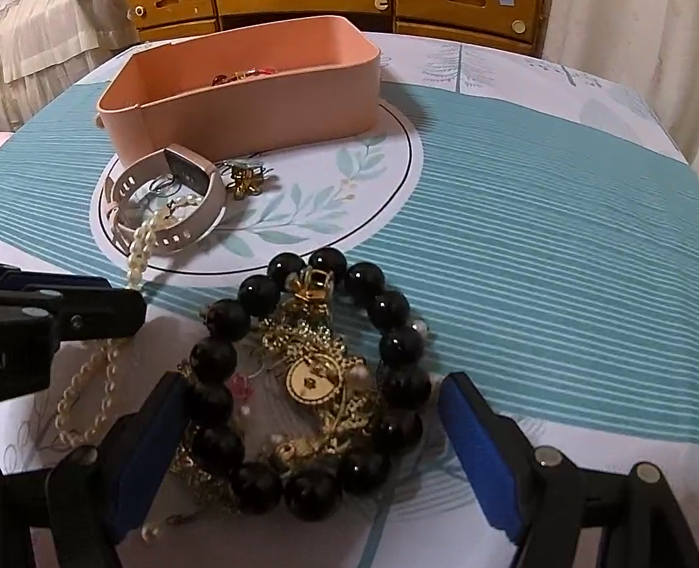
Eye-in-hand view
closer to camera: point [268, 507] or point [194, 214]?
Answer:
point [268, 507]
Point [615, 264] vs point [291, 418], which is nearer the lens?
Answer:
point [291, 418]
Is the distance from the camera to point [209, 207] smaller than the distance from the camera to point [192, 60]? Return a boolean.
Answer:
True
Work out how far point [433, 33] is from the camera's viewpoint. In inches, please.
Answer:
29.8
